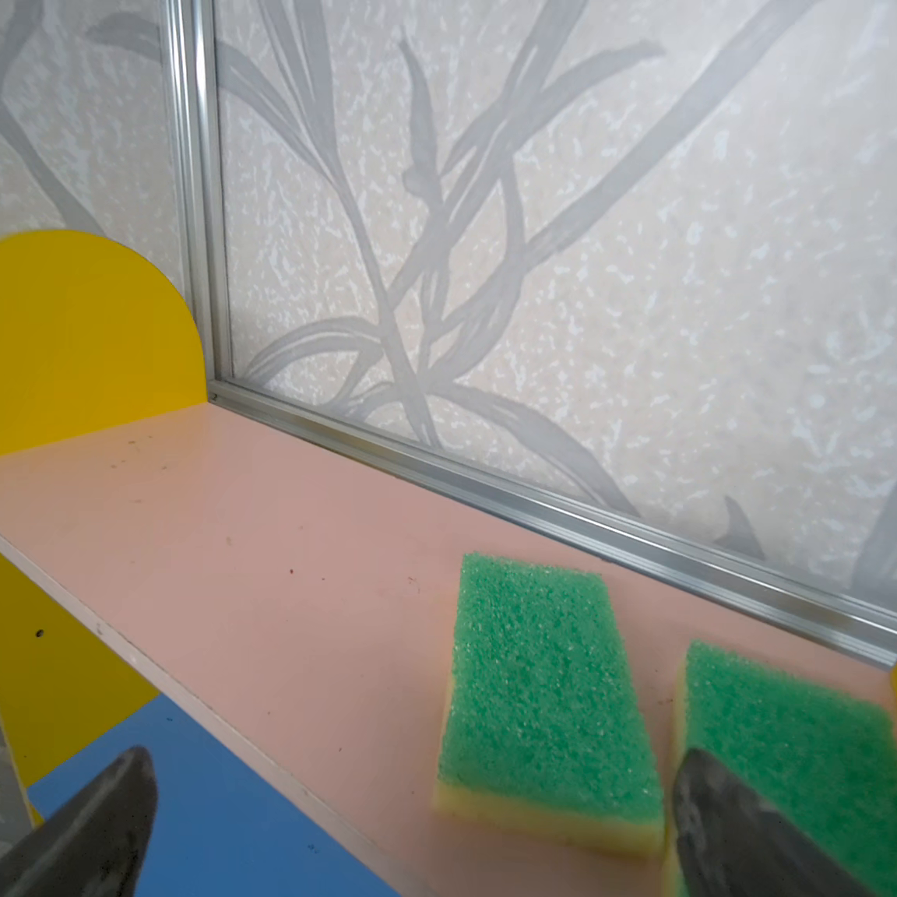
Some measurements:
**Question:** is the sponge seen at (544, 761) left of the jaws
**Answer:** No

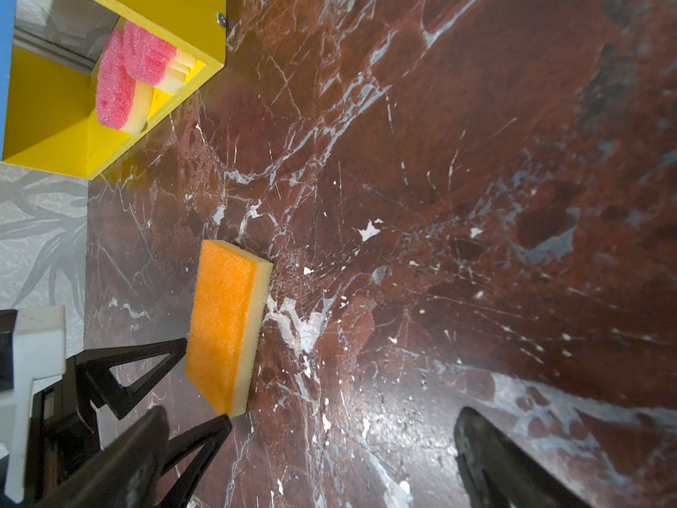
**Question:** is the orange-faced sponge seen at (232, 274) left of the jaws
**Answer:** Yes

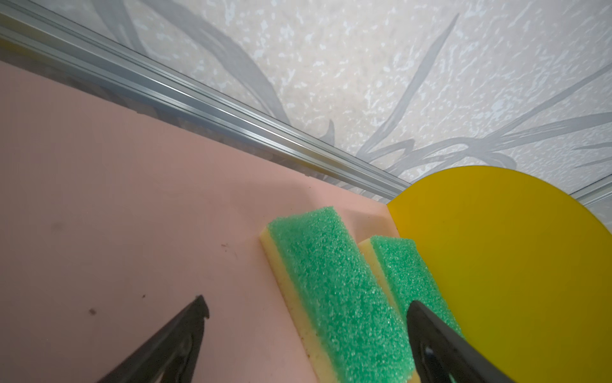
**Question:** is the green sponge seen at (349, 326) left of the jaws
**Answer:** No

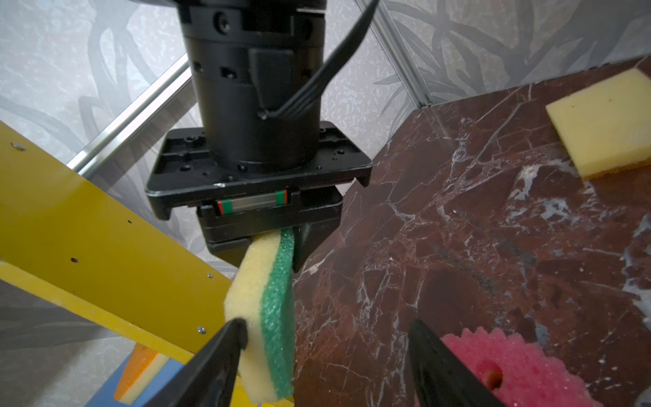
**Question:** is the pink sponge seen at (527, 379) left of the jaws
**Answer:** No

